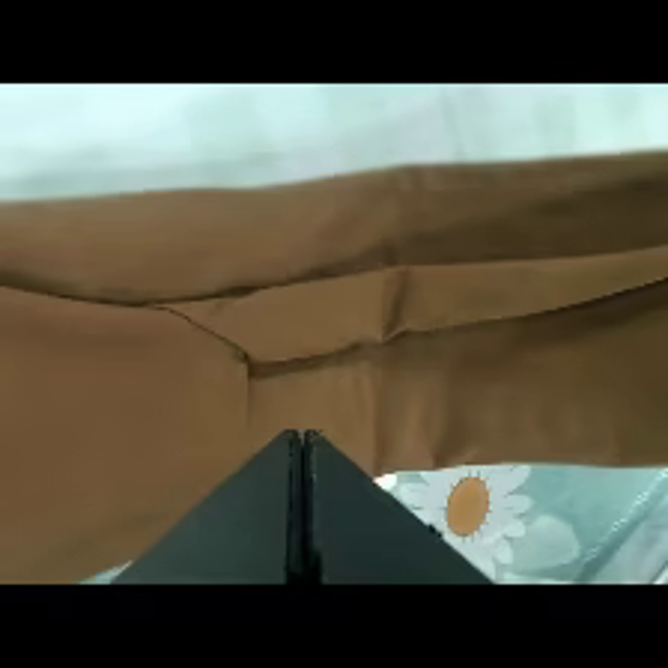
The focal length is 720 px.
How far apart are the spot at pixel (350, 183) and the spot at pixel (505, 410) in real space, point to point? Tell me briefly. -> From the spot at pixel (350, 183) to the spot at pixel (505, 410) it is 0.182 meters.
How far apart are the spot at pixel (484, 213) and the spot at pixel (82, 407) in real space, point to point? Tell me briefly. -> From the spot at pixel (484, 213) to the spot at pixel (82, 407) it is 0.264 meters.
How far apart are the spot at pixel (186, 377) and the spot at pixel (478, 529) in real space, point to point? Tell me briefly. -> From the spot at pixel (186, 377) to the spot at pixel (478, 529) it is 0.231 meters.
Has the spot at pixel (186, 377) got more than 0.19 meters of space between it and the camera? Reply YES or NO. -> YES
